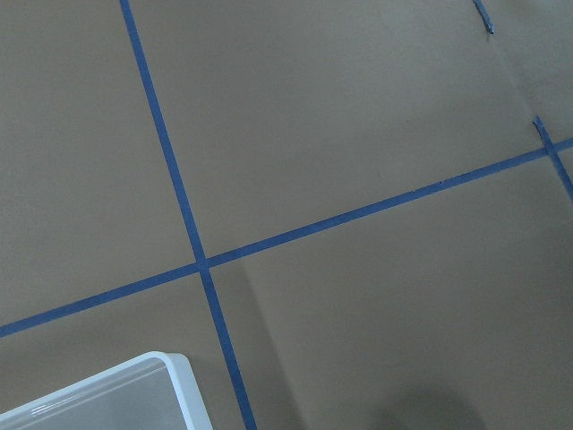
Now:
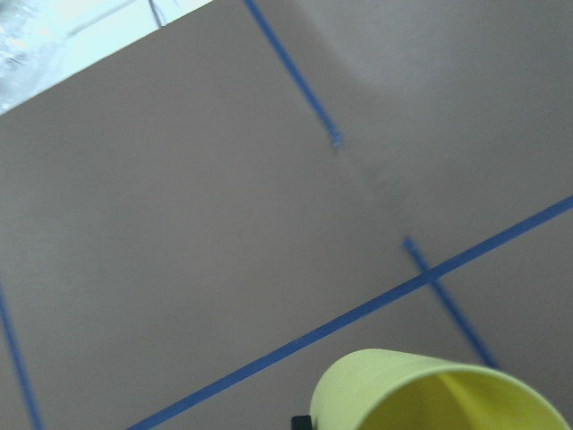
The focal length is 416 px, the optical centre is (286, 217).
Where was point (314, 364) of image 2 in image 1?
[457, 200]
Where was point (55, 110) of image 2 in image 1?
out of view
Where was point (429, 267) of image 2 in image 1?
[553, 142]
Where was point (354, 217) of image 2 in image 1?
[498, 93]
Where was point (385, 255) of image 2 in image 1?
[520, 128]
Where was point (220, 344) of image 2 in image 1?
[378, 174]
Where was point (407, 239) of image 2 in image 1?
[538, 118]
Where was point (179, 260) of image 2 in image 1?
[343, 99]
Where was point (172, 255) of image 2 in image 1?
[336, 94]
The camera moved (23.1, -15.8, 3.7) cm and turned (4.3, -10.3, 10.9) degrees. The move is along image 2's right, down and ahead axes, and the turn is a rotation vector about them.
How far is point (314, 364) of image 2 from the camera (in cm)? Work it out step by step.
In image 1: (457, 200)
Lens distortion: small
With the camera's turn undone = (457, 200) rotated by (-4.3, 10.3, -10.9) degrees = (547, 188)
Disparity in x = 547 - 314 = 233 px
Pixels from centre = 547 - 286 = 261 px
Depth = (focal length * move right - pixels from centre * move ahead) / disparity = (416 * 23.1 - 261 * 3.7) / 233 = (9609.6 - 965.7) / 233 = 8643.9 / 233 = 37.1 cm
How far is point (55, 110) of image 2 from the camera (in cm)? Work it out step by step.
In image 1: out of view, so can't triangulate
Depth: about 49.9 cm
